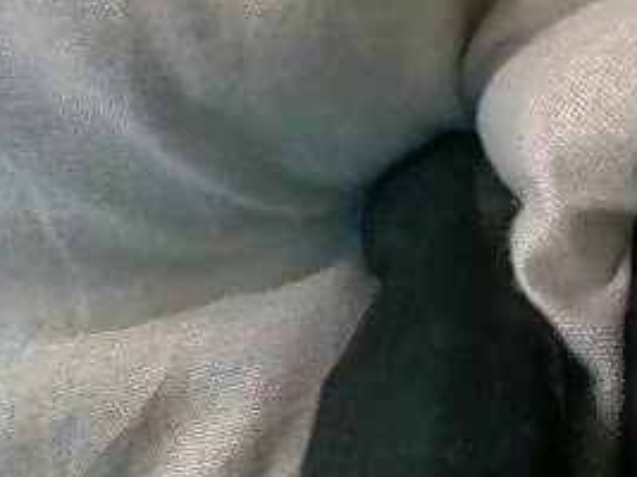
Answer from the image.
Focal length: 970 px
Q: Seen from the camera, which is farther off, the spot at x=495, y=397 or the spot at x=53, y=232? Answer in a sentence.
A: The spot at x=53, y=232 is deeper.
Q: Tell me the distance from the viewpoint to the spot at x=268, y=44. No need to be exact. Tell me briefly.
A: About 7 centimeters from the camera.
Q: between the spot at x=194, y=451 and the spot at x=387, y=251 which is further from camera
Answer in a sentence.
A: My answer is the spot at x=194, y=451.
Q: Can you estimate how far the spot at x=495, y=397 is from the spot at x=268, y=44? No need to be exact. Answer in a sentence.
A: That's roughly 3 centimeters.
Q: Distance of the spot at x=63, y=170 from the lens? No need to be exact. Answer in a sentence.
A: It's 9 centimeters away.
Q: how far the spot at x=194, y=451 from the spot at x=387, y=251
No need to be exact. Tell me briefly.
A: Roughly 3 centimeters.
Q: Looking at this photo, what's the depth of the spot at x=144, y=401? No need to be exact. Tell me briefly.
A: About 10 centimeters.
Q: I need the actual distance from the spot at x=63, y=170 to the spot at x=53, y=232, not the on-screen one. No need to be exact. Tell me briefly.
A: Estimated: 1 centimeter.
